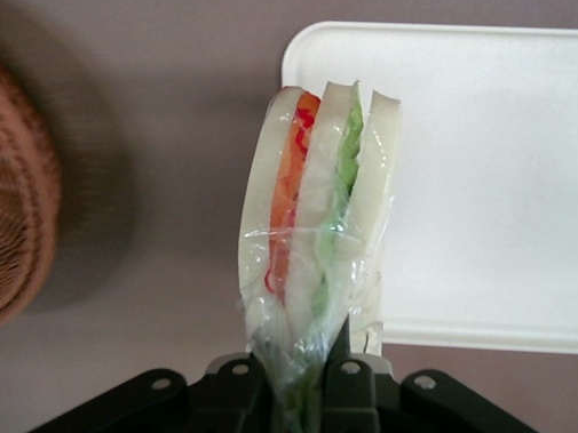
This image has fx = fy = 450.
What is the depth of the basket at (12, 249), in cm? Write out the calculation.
Actual size ≈ 17.9 cm
Edges: (16, 85), (16, 313)
Size in the image = 313 - 85 = 228 px
Distance from the camera = focal length * actual size / size in the image = 450 * 17.9 / 228 = 35.3 cm
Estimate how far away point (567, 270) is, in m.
0.37
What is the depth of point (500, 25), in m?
0.30
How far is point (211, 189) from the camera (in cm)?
36.4
